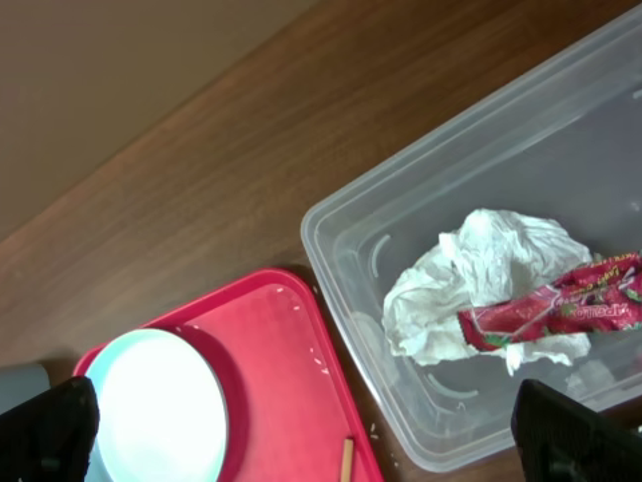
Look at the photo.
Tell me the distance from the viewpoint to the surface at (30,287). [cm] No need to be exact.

53 cm.

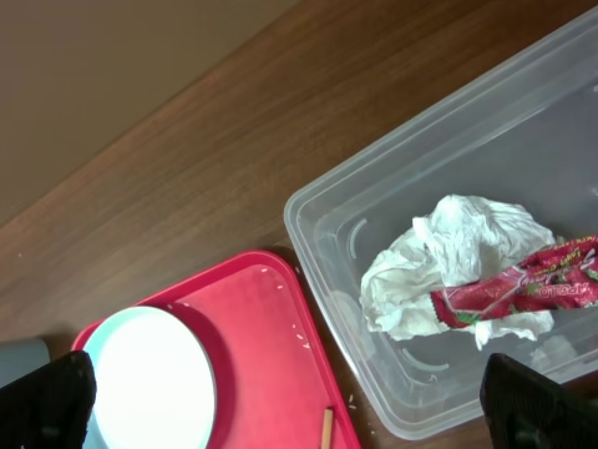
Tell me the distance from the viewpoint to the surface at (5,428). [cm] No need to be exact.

6 cm.

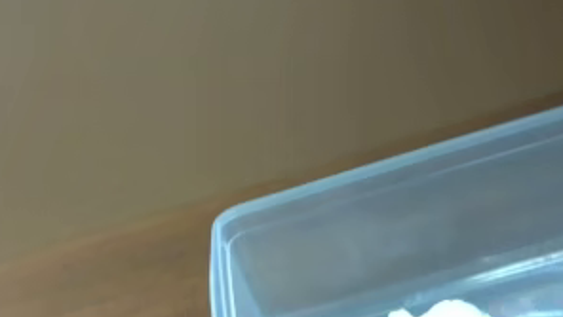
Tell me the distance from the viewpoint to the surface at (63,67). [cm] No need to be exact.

56 cm.

